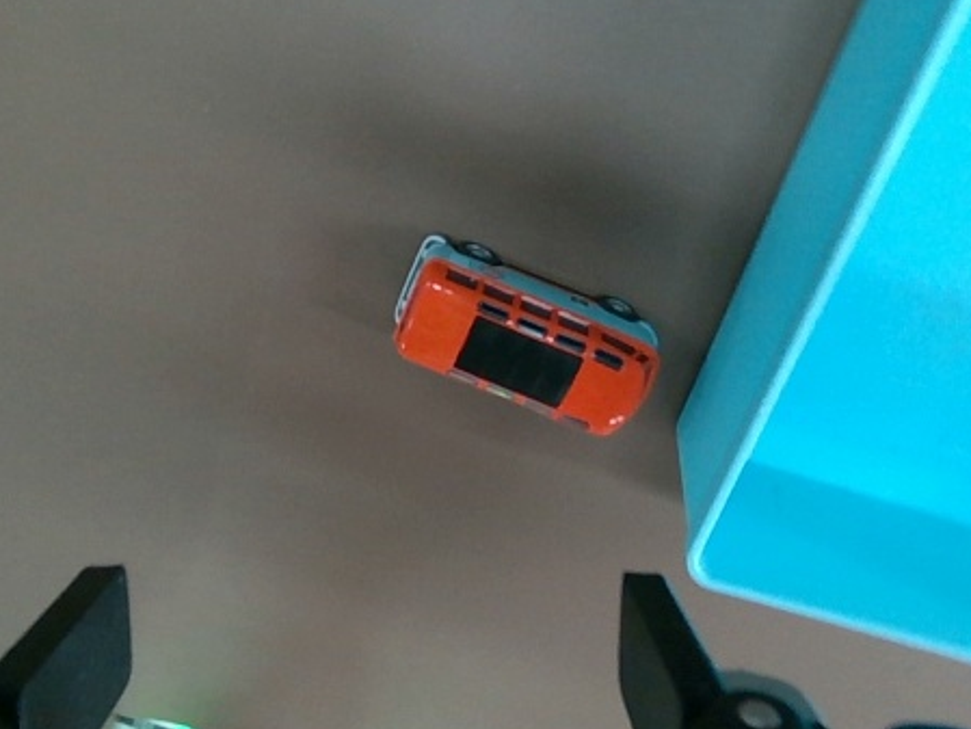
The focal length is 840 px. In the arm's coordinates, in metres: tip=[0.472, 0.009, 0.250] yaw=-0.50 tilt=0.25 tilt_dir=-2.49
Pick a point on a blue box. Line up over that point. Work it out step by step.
Blue box: at (900, 431)
Spot straight below the gripper: (459, 256)
Gap right in the image ~ 0.215 m
Gap up in the image ~ -0.095 m
Image right, in the arm's axes = (cos(yaw), sin(yaw)) = (cos(-0.50), sin(-0.50)) = (0.878, -0.479)
Image up, in the arm's axes = (-sin(yaw), cos(yaw)) = (0.479, 0.878)
Move = gap right * image right + gap up * image up = 0.215 * (0.878, -0.479) + (-0.095) * (0.479, 0.878) = (0.143, -0.186) m
Goal = tip + move = (0.472, 0.009) + (0.143, -0.186) = (0.615, -0.177) m
Distance to move = sqrt(0.143**2 + (-0.186)**2) = 0.235 m
Lined up already (within 0.02 m)? 0.235 >= 0.02, so no
